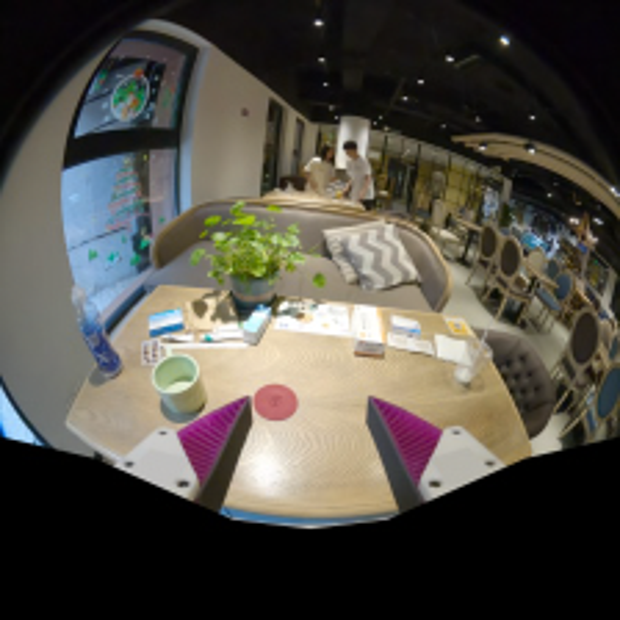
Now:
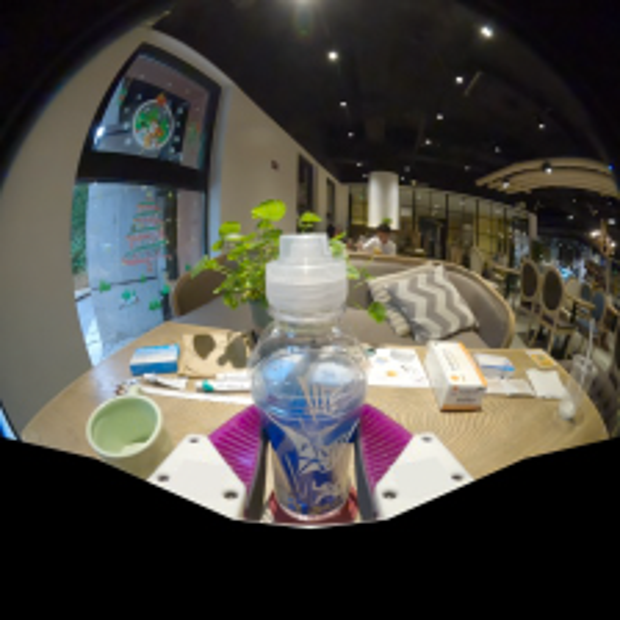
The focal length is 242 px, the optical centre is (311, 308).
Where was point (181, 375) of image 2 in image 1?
[187, 331]
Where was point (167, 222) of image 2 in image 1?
[141, 182]
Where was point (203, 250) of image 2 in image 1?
[174, 201]
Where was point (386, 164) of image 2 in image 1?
[359, 110]
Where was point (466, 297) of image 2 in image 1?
[412, 255]
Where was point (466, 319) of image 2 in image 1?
[409, 274]
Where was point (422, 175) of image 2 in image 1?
[395, 123]
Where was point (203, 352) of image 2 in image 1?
[200, 313]
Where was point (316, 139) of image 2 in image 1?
[290, 85]
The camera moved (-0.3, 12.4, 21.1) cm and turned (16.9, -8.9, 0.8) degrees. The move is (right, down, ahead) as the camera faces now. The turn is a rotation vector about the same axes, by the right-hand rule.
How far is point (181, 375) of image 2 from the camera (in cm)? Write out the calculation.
Same point in image 1: (187, 331)
Lens distortion: too large to triangulate
Depth by eye ≈ 38.8 cm
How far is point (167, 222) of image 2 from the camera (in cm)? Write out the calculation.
Same point in image 1: (141, 182)
Lens distortion: too large to triangulate
Depth by eye ≈ 130.1 cm
